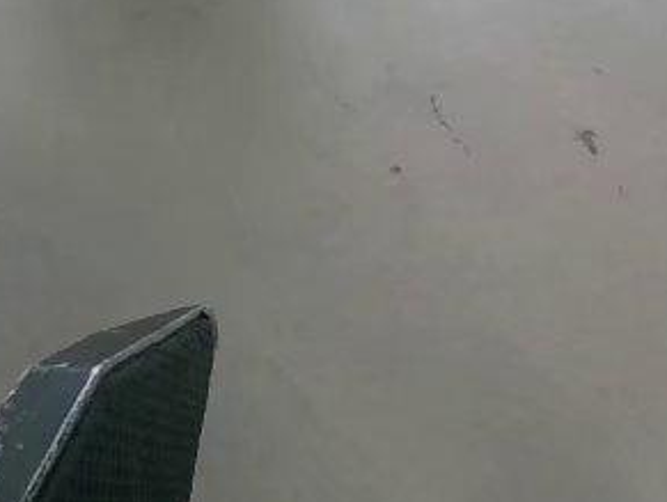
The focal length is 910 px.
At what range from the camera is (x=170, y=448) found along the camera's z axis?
88 millimetres

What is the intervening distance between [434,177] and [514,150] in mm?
26

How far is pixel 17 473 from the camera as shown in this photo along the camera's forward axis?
0.07 meters

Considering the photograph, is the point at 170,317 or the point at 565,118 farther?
the point at 565,118

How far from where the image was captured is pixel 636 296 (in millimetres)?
197

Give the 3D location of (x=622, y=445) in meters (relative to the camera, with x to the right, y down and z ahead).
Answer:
(0.056, 0.038, 0.169)

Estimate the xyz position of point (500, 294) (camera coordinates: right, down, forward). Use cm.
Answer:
(3.6, 0.9, 19.2)

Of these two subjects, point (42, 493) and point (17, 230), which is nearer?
point (42, 493)

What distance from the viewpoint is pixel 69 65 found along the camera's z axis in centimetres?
22.0

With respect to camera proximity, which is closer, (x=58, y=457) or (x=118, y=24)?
(x=58, y=457)

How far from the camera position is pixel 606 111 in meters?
0.24

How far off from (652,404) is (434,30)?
126 millimetres

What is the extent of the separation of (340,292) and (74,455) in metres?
0.12

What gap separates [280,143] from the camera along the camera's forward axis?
212 millimetres

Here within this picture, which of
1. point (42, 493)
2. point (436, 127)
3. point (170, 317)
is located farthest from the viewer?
point (436, 127)

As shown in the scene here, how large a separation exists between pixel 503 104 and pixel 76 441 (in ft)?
0.61

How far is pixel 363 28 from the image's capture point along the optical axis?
0.812ft

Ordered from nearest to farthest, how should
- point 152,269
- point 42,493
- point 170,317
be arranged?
1. point 42,493
2. point 170,317
3. point 152,269

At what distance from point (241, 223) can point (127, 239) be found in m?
0.02

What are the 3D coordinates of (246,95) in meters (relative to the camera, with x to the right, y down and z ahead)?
(-0.020, -0.037, 0.222)

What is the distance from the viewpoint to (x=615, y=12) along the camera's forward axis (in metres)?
0.28

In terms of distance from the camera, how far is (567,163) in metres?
0.23

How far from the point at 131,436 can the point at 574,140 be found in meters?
0.18
